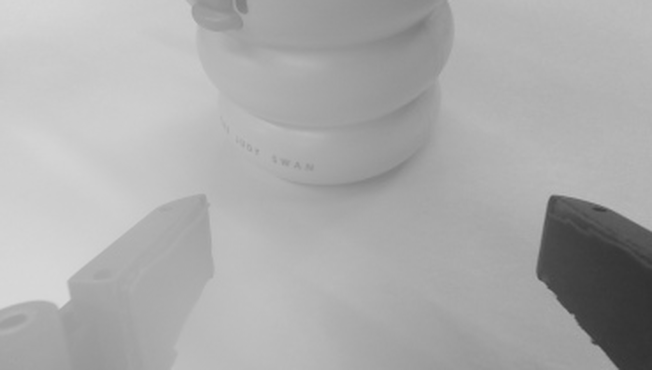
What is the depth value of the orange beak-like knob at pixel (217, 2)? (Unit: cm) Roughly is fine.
11cm, roughly.
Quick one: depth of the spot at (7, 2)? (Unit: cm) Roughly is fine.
32cm.
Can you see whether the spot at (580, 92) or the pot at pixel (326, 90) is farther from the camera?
The spot at (580, 92) is the farther one.
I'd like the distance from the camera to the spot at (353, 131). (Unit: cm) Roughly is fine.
Roughly 14cm.
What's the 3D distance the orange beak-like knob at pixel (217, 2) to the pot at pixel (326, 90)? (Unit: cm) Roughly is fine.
roughly 4cm
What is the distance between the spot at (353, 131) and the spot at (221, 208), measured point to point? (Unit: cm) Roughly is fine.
Roughly 7cm in a straight line.
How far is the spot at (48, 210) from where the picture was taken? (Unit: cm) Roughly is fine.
17cm.
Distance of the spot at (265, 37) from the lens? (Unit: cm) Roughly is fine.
It's 11cm away.
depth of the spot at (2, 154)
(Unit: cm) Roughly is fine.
Roughly 19cm from the viewpoint.
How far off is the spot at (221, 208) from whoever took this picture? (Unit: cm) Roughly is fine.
I'd say 16cm.
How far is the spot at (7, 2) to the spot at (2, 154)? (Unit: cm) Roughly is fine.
20cm
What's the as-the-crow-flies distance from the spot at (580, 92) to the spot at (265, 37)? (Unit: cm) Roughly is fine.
Around 18cm.
